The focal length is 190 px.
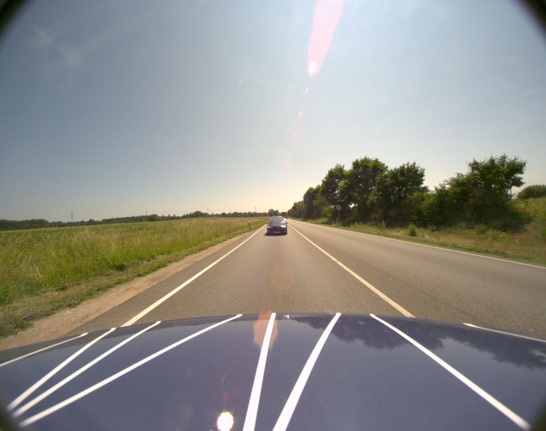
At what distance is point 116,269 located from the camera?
6.36 metres

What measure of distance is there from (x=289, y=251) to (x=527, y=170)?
645 inches

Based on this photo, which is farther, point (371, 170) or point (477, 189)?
point (371, 170)

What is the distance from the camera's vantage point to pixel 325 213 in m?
44.0

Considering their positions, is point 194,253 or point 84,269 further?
point 194,253

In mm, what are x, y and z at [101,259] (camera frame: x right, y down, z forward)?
(-5915, 1425, 6578)

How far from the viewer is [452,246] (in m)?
8.32

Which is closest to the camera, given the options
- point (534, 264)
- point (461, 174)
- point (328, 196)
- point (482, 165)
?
point (534, 264)

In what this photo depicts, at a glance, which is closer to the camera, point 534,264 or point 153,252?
point 534,264

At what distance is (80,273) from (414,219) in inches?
820

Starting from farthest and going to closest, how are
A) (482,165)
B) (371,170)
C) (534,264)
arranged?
(371,170) → (482,165) → (534,264)

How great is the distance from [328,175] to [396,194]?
17378 millimetres

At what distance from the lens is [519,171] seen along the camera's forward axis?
11.6 metres

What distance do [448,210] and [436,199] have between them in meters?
1.14

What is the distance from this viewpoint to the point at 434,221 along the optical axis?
15010mm

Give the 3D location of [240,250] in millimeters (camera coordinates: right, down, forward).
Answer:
(-1699, 1646, 9584)

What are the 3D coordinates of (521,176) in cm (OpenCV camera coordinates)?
(1576, -263, 1220)

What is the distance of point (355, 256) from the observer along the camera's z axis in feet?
24.2

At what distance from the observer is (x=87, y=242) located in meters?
6.92

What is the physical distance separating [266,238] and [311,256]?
7158 millimetres

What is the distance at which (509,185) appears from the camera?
1216cm

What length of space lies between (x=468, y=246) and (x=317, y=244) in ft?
22.9

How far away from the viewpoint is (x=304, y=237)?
14.0 metres
